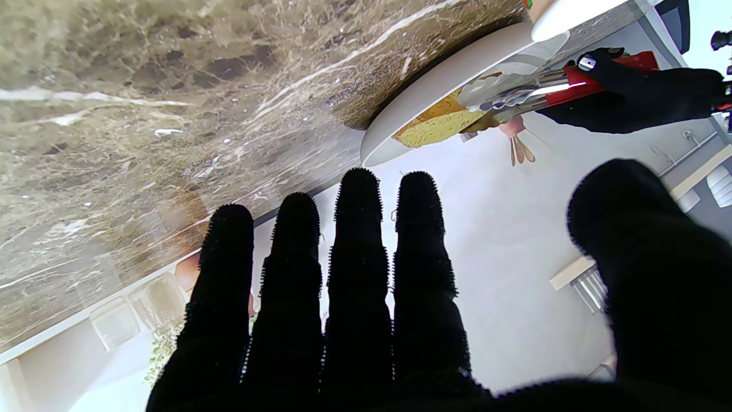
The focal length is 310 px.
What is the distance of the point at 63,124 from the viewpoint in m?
0.130

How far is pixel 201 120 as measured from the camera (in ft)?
0.586

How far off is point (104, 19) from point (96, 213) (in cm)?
17.0

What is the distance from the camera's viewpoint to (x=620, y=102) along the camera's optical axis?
0.355 m

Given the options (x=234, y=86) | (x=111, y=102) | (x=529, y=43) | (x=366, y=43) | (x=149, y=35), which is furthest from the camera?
(x=529, y=43)

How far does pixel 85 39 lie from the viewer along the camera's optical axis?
10.2 centimetres

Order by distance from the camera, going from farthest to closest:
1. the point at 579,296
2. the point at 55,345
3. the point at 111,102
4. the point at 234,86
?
the point at 579,296, the point at 55,345, the point at 234,86, the point at 111,102

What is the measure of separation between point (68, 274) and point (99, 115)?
261mm

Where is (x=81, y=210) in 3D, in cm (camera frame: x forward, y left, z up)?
(20.3, 18.0, -0.4)

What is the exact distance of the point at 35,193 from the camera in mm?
161

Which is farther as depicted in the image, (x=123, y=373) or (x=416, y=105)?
(x=123, y=373)

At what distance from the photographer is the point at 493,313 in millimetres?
683

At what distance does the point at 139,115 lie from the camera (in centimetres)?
14.9

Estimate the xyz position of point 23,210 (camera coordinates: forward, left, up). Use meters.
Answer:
(0.168, 0.183, -0.003)

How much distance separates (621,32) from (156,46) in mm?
1110

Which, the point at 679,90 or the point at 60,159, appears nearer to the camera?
the point at 60,159

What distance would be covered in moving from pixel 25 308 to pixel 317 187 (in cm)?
39.8

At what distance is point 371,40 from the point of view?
192mm

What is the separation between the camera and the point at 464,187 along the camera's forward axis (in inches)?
29.06

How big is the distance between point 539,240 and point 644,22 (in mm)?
659

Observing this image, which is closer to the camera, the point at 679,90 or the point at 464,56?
the point at 464,56

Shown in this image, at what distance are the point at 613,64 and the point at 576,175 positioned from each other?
52.2 centimetres

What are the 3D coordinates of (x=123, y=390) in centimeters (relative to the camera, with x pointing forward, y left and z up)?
(56.6, 42.9, -34.0)
